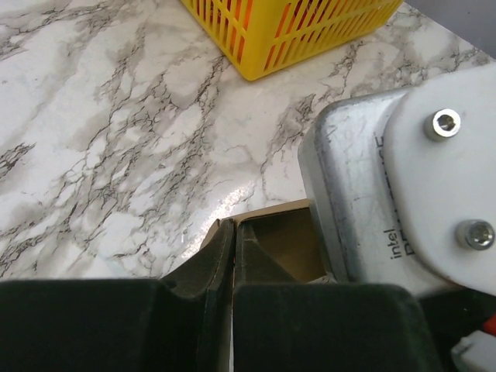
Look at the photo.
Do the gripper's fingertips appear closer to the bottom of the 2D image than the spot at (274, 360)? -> Nope.
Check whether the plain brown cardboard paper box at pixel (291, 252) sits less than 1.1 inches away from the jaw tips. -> nope
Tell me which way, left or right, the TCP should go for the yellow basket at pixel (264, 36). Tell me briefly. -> Should be right.
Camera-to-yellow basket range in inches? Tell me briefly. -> About 11.4 inches.
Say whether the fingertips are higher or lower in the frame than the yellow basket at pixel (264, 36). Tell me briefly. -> In the frame, the fingertips appear lower than the yellow basket at pixel (264, 36).
